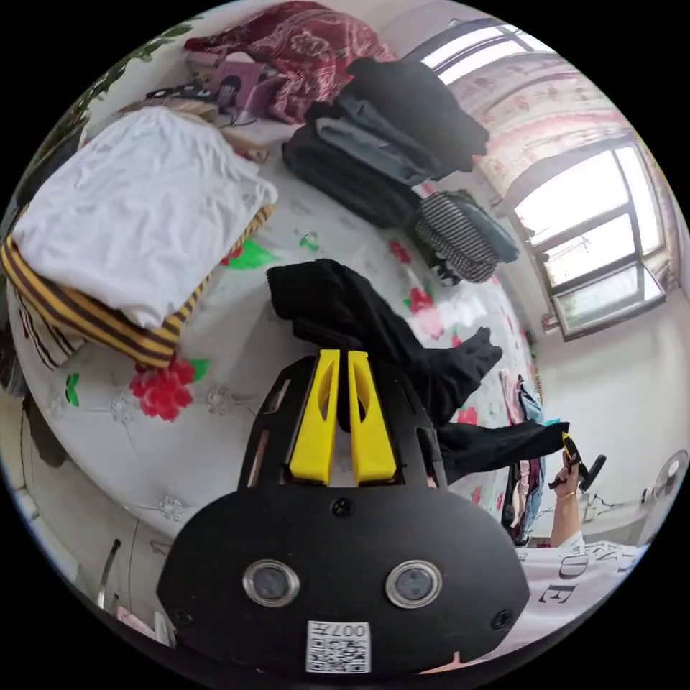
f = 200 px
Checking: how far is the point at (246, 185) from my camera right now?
Roughly 0.206 metres from the viewpoint.
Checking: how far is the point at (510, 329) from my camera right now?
Roughly 1.170 metres from the viewpoint.
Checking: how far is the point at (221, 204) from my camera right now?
Roughly 0.180 metres from the viewpoint.
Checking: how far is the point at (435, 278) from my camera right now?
Roughly 0.588 metres from the viewpoint.
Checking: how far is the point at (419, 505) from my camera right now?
Roughly 0.045 metres from the viewpoint.
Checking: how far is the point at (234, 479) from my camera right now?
Roughly 0.183 metres from the viewpoint.
